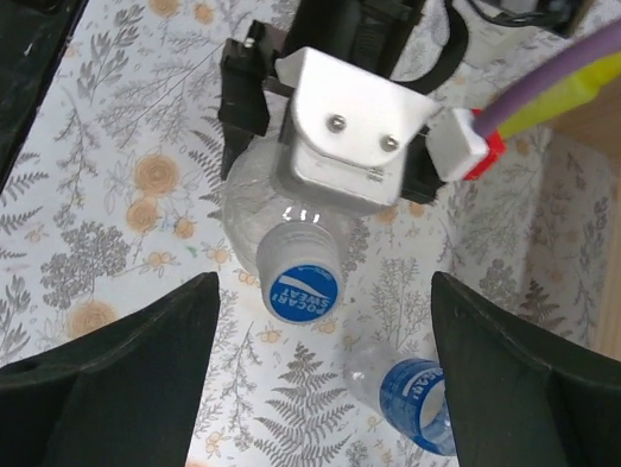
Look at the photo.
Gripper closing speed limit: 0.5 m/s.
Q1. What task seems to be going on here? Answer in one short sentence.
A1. A robot seems to be handling plastic drink bottles on a table.

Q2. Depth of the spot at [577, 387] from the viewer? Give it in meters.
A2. 0.061

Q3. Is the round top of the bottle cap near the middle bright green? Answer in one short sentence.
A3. No, the round top of that cap is blue with white lettering.

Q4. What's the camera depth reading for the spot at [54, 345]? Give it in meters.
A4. 0.413

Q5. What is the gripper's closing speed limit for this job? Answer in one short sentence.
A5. The gripper's closing speed limit is 0.5 m/s.

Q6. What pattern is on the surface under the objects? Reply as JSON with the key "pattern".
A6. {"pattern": "flowers and leaves"}

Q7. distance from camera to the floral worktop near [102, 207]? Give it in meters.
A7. 0.433

